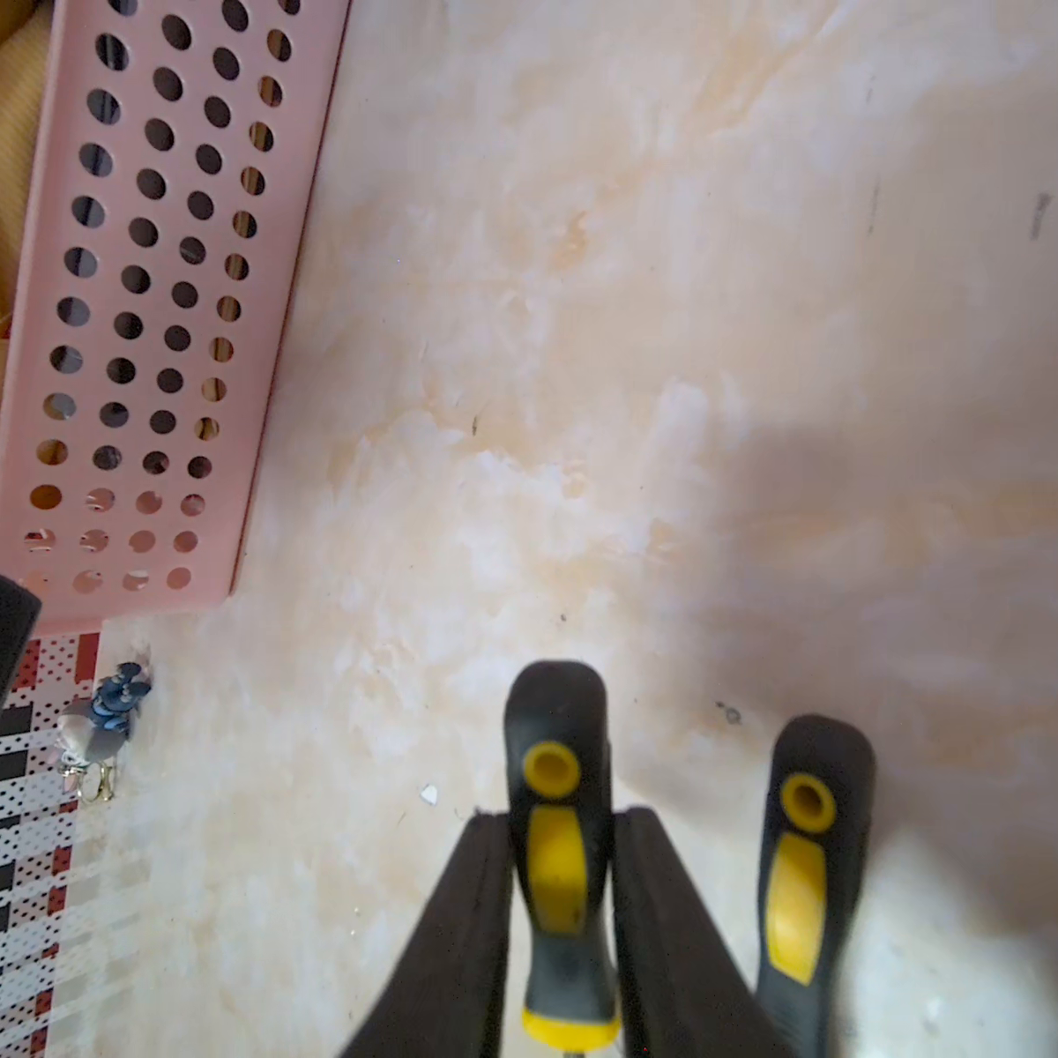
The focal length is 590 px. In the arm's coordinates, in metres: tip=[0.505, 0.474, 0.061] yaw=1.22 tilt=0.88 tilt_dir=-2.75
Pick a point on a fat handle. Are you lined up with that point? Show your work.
Fat handle: pixel (555, 760)
Spot straight below the gripper: (673, 803)
Error right in the image ≈ 0.010 m (as if seen from straight overhead; perspective puts the point's pixel left of the landing spot)
Error up in the image ≈ 0.019 m
Image right, in the arm's axes = (cos(yaw), sin(yaw)) = (cos(1.22), sin(1.22)) = (0.344, 0.939)
Image up, in the arm's axes = (-sin(yaw), cos(yaw)) = (-0.939, 0.344)
Move = error right · image right + error up · image up = 0.010 · (0.344, 0.939) + 0.019 · (-0.939, 0.344) = (-0.014, 0.016) m
New position = tip + move = (0.505, 0.474) + (-0.014, 0.016) = (0.491, 0.490) m
Distance to move = √((-0.014)² + 0.016²) = 0.021 m
Lined up (within 0.02 m)? 0.021 ≥ 0.02, so no
